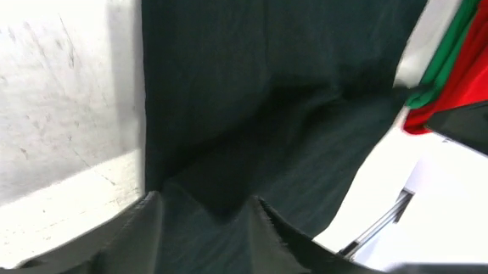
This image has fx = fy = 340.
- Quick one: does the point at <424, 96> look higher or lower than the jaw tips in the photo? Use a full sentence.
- The point at <424, 96> is higher in the photo.
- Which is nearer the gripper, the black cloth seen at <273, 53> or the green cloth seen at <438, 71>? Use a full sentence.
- Looking at the green cloth seen at <438, 71> and the black cloth seen at <273, 53>, the one closer to the robot's fingers is the black cloth.
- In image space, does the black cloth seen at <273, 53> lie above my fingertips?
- Yes.
